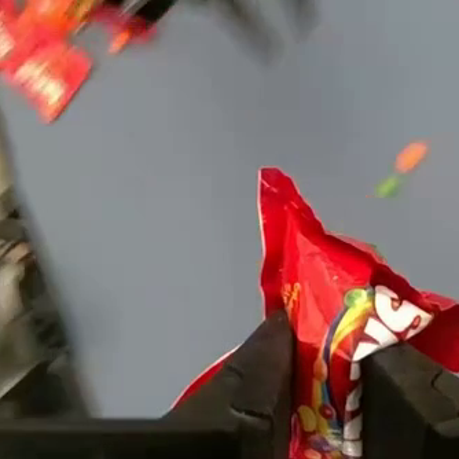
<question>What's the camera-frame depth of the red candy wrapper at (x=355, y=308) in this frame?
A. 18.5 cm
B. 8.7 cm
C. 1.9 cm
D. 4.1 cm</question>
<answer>B</answer>
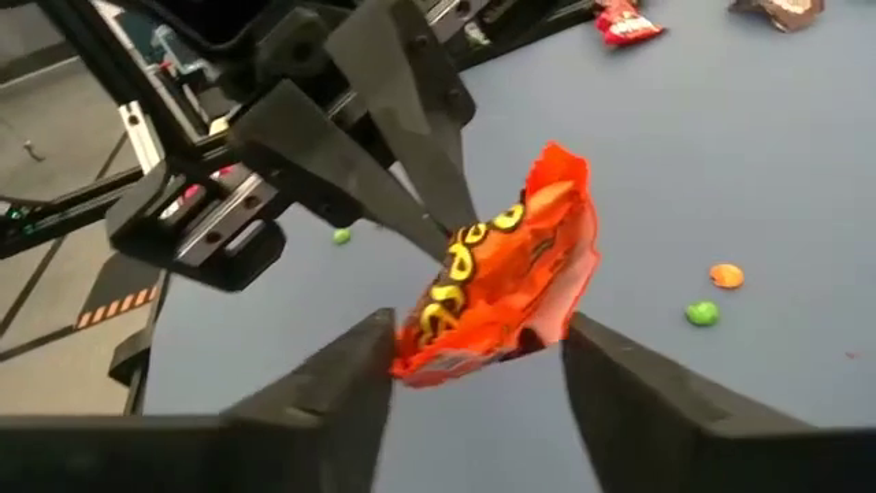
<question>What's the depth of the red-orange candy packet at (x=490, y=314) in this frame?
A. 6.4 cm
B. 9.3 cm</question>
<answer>B</answer>
